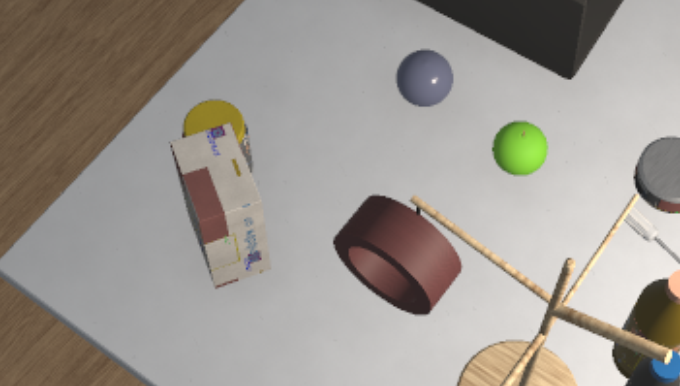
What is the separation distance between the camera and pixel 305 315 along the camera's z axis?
1422 mm

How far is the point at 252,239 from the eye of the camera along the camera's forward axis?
53.57 inches

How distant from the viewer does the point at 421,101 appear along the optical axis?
149.9 cm

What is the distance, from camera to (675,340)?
126.4 cm

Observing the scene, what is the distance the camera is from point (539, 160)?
1.46m

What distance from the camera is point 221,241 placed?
133.8 cm

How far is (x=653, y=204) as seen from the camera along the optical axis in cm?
146.5

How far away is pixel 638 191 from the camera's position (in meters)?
1.48

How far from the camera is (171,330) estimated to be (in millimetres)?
1415
